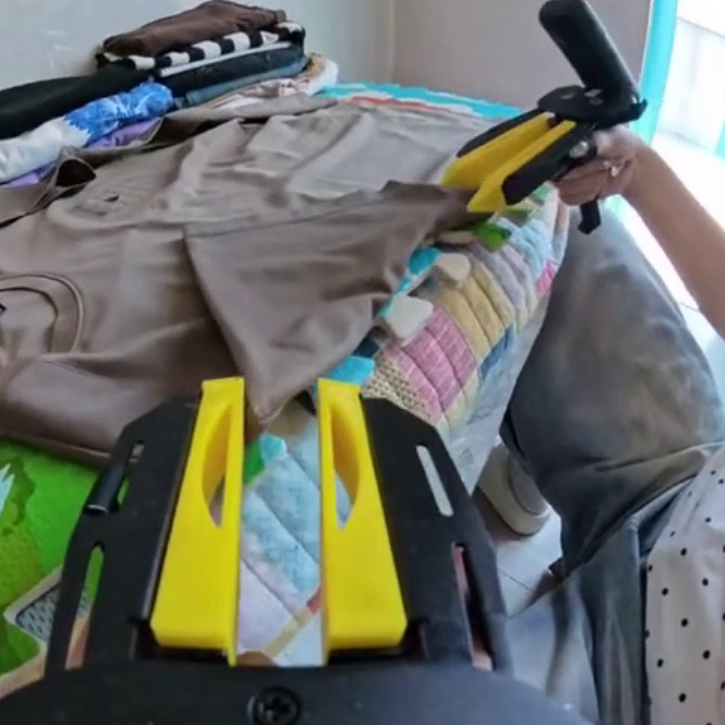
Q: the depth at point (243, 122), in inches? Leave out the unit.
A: 29.8
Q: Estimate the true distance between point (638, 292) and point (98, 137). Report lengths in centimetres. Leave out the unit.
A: 100.1
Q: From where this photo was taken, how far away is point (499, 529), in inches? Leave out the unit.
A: 35.1
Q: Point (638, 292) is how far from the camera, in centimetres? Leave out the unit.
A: 57.5
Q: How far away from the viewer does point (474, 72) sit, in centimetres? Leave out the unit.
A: 195.0
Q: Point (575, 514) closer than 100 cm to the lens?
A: yes
